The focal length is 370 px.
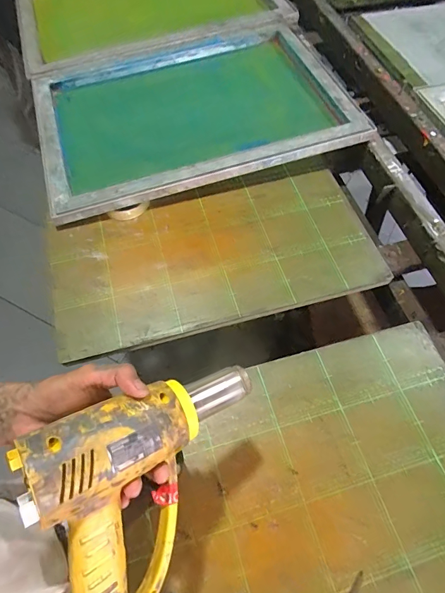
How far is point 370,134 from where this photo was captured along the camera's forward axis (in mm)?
790

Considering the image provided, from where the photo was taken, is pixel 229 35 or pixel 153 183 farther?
pixel 229 35

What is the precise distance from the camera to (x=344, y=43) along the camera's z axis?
1.00m

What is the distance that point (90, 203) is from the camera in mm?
712

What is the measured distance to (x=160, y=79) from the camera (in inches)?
36.88

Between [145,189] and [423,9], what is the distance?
112.3cm

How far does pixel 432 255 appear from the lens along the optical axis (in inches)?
27.03

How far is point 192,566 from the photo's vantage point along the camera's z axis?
464 mm

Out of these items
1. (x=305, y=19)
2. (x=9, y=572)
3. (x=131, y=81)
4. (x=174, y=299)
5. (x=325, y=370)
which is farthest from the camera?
(x=305, y=19)

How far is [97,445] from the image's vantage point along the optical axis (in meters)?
0.29

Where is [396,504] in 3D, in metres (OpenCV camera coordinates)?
(0.239, 0.286, 0.508)

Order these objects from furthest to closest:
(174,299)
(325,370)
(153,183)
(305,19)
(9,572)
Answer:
(305,19), (153,183), (174,299), (325,370), (9,572)

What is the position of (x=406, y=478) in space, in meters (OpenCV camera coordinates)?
(0.260, 0.258, 0.524)

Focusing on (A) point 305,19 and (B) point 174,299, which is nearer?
(B) point 174,299

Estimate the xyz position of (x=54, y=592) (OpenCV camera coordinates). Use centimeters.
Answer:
(-13.9, 24.5, 30.7)

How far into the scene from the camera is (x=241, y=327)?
102.1 centimetres

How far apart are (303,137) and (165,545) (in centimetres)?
73.0

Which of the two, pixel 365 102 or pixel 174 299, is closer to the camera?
pixel 174 299

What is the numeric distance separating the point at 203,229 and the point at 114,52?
23.03 inches

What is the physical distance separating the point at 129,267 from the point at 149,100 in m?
0.48

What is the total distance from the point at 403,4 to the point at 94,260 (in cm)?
129.8

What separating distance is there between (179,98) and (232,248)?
1.482ft

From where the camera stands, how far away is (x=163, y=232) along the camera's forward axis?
0.70 m
